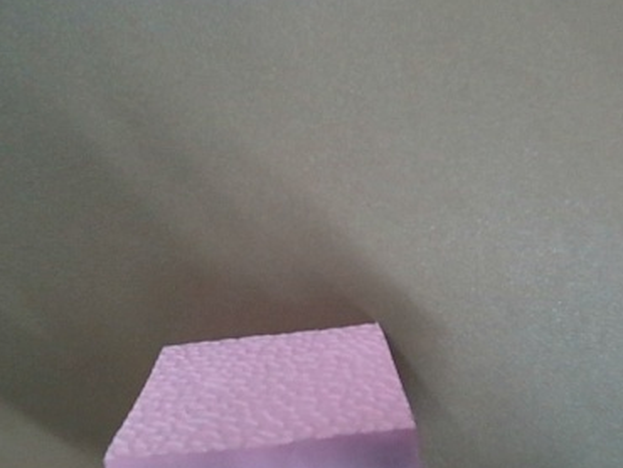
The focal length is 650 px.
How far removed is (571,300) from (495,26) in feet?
0.247

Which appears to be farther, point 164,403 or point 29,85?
point 29,85

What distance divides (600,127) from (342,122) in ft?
0.219

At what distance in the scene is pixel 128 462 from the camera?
0.120 m

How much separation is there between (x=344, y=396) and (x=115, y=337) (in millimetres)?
72

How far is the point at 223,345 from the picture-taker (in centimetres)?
17.3

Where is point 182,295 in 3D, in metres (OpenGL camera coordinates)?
(-0.034, -0.017, -0.174)

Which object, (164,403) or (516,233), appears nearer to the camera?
(164,403)

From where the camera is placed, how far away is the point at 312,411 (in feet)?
0.428

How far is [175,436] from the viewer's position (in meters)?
0.126

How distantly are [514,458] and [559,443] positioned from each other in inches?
0.55

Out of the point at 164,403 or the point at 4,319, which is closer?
the point at 164,403

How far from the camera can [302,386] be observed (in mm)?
143

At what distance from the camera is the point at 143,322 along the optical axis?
17.5 centimetres

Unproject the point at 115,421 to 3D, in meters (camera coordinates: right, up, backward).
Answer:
(-0.054, -0.052, -0.180)

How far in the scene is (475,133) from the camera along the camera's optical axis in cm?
16.7

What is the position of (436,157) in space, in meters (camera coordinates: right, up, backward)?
(0.032, 0.019, -0.168)

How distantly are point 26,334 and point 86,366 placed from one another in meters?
0.018

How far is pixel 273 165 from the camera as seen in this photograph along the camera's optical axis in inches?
6.61

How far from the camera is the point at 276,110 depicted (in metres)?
0.165

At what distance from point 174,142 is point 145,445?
7.6cm
